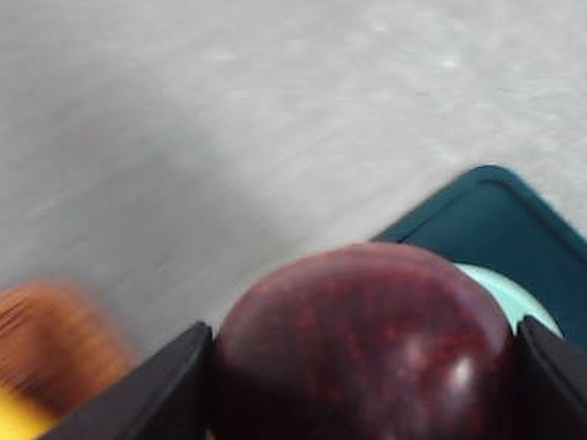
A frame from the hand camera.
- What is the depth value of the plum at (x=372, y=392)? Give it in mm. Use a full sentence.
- The plum at (x=372, y=392) has a depth from the camera of 95 millimeters.
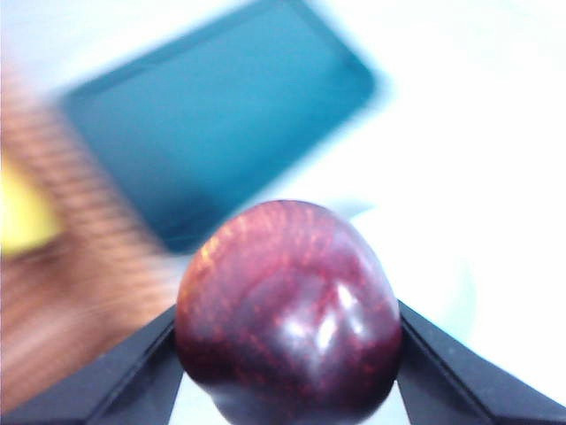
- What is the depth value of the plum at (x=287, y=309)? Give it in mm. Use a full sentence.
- The plum at (x=287, y=309) has a depth from the camera of 88 millimeters.
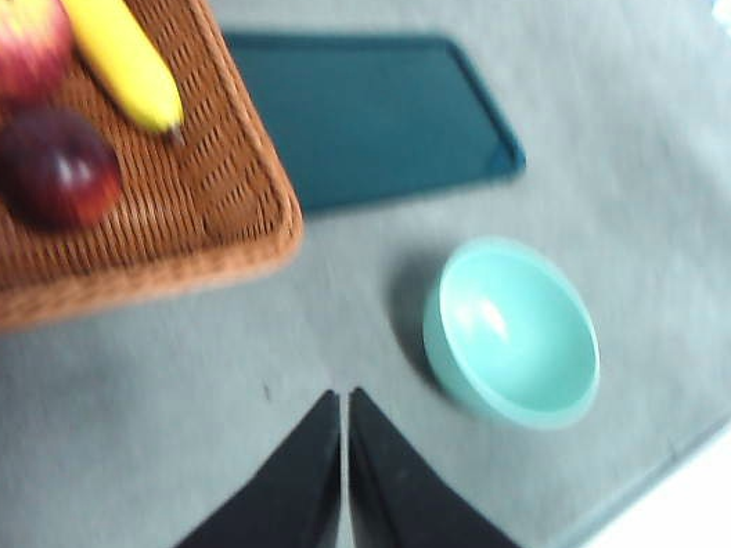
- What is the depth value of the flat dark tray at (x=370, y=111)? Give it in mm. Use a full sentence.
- The flat dark tray at (x=370, y=111) has a depth from the camera of 501 millimeters.
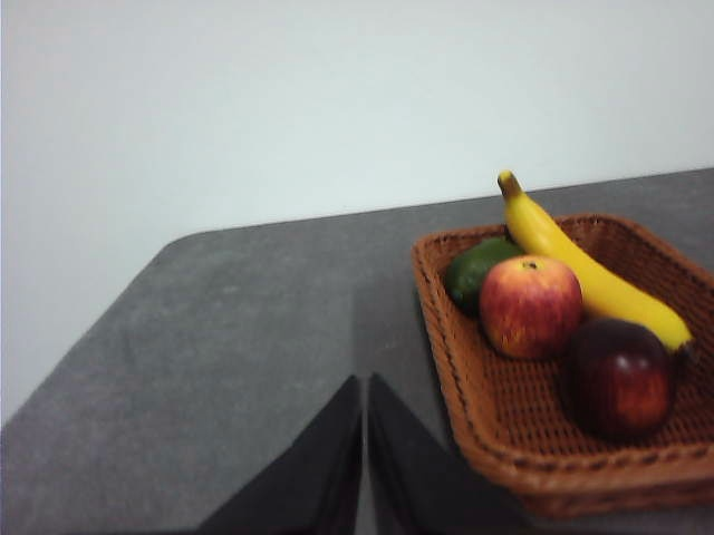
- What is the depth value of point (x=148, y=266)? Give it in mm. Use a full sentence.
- Point (x=148, y=266) has a depth from the camera of 666 millimeters.
